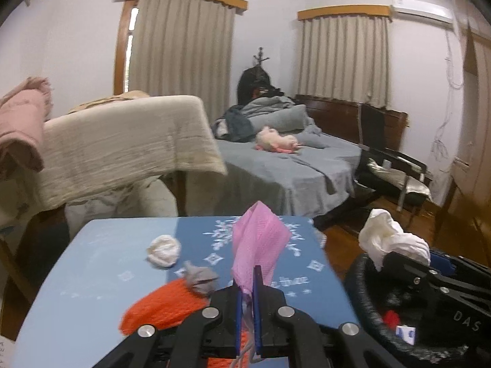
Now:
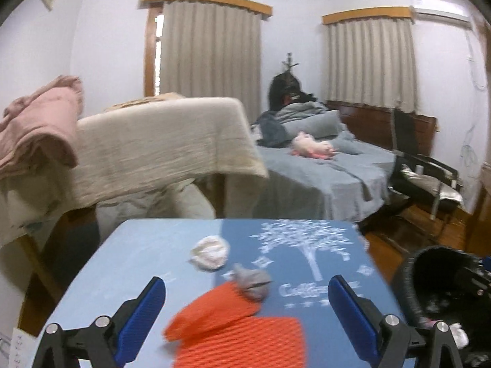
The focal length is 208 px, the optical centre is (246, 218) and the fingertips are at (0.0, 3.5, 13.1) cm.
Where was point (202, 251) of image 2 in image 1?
[156, 250]
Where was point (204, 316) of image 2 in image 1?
[151, 312]
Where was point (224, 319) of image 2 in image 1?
[171, 314]
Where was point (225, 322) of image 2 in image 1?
[173, 317]
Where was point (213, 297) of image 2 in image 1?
[162, 294]
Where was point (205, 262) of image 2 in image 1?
[158, 260]
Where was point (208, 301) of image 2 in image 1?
[157, 298]
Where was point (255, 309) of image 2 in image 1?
[202, 305]
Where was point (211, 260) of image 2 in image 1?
[163, 259]
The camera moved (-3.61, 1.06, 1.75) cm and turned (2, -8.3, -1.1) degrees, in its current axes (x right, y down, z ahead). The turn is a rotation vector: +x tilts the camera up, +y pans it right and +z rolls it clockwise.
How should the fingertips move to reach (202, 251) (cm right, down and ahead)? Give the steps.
Same point in image 1: (156, 250)
Lens distortion: too large to triangulate
Depth ≈ 33.2 cm
Right of the camera ≈ -7.3 cm
Down from the camera ≈ 5.4 cm
From the fingertips = (right, down, depth) - fingertips = (-7.3, 5.4, 33.2) - (0.0, 3.5, 13.1) = (-7.3, 1.9, 20.1) cm
Between the fingers? no
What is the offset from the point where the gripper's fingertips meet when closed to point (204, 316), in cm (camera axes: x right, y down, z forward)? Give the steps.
Same point in image 1: (151, 312)
Lens distortion: too large to triangulate
Depth ≈ 19.1 cm
Right of the camera ≈ -4.3 cm
Down from the camera ≈ 10.0 cm
From the fingertips = (right, down, depth) - fingertips = (-4.3, 10.0, 19.1) - (0.0, 3.5, 13.1) = (-4.3, 6.5, 6.0) cm
Between the fingers? no
